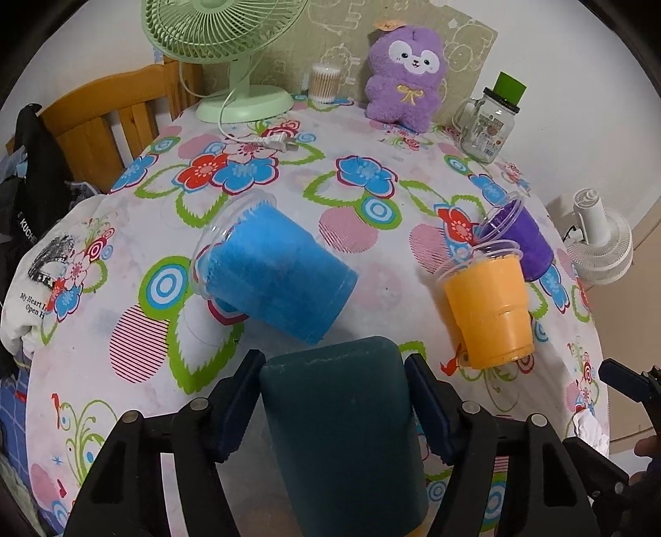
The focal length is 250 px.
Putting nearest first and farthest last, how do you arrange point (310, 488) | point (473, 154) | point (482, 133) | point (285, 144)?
1. point (310, 488)
2. point (285, 144)
3. point (482, 133)
4. point (473, 154)

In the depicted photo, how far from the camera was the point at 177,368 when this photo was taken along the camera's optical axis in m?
0.142

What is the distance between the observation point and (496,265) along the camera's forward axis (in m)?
0.144

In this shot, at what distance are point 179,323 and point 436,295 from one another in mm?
204

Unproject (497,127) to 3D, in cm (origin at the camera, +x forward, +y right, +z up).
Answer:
(30.3, 28.2, 27.7)

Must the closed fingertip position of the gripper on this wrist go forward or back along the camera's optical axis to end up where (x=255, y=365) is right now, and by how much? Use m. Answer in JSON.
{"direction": "back", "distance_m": 0.031}

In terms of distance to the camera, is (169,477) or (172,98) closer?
(169,477)

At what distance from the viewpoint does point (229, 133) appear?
0.950ft

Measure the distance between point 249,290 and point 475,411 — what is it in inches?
4.58

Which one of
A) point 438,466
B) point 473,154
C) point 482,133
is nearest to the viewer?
point 438,466

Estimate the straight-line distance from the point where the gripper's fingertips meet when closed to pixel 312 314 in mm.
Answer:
24

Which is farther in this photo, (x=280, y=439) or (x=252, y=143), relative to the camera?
(x=252, y=143)

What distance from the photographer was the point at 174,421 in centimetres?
6.2

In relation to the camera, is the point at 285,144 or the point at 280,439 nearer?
the point at 280,439

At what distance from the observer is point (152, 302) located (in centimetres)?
16.0

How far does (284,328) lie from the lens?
14.3 cm

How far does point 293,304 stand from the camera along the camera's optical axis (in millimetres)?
130

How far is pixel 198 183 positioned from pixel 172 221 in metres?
0.059

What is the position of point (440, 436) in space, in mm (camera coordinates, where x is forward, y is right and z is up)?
(67, 35, -48)

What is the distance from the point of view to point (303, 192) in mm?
240

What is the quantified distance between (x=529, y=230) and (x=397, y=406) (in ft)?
0.741

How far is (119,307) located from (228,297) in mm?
116

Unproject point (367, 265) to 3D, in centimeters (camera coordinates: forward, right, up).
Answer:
(20.7, 2.8, 1.8)

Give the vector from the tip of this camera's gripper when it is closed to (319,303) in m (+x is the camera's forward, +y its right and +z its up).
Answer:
(0.001, -0.007, 0.027)

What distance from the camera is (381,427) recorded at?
85 millimetres

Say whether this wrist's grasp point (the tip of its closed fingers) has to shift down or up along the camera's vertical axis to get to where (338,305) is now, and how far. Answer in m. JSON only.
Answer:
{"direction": "up", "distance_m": 0.025}

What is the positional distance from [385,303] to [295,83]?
480 mm
